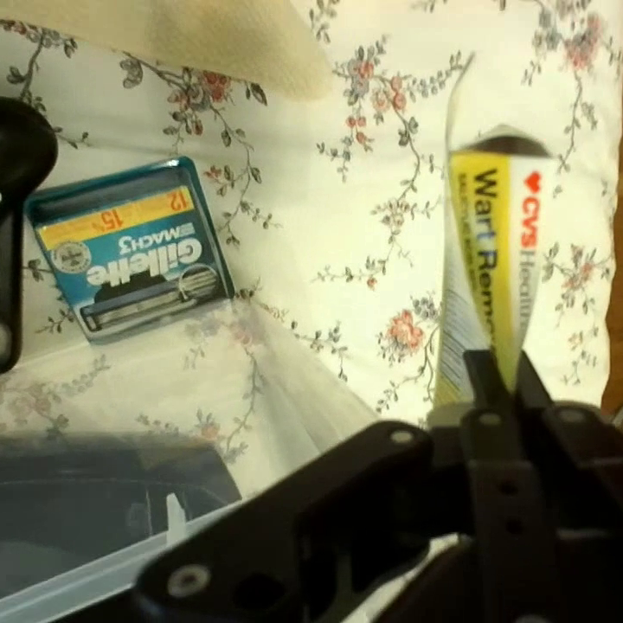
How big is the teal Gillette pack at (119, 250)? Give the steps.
Real size ≈ 9.5 cm
Edges: (54, 272), (211, 221)
Size in the image = √((211 - 54)² + (272 - 221)²) = 165 px
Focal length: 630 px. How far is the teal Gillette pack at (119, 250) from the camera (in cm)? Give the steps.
Distance from the camera = focal length × real size / size in the image = 630 × 9.5 / 165 = 36.3 cm
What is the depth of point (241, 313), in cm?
46.9
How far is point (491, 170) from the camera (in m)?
0.149
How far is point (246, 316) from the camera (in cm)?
47.1
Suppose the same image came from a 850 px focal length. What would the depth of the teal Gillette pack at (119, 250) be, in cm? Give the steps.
Distance from the camera = focal length × real size / size in the image = 850 × 9.5 / 165 = 48.9 cm
